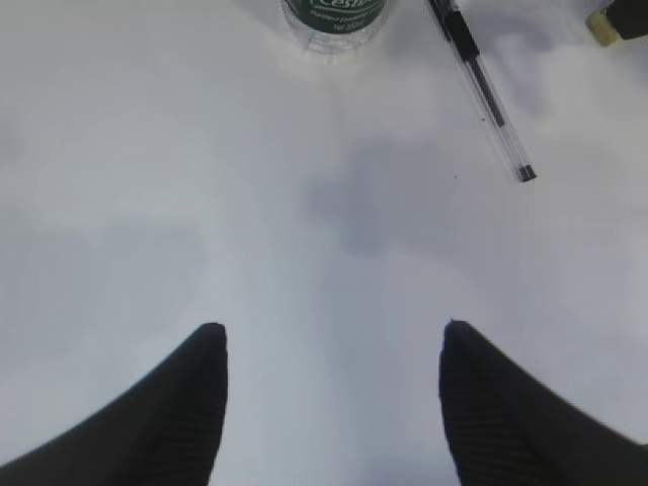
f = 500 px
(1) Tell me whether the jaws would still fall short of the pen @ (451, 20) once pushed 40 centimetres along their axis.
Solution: No.
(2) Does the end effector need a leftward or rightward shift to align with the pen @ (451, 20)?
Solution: Right.
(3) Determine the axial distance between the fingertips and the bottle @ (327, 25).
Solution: Approximately 0.18 metres.
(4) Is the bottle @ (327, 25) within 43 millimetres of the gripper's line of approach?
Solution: No.
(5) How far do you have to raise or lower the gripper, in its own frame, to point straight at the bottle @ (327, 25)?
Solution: 0.08 metres up.
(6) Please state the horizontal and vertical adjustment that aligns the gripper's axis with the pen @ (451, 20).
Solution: 0.07 metres right / 0.08 metres up.
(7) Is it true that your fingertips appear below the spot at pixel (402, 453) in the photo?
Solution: No.
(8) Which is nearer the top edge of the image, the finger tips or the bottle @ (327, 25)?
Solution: The bottle @ (327, 25).
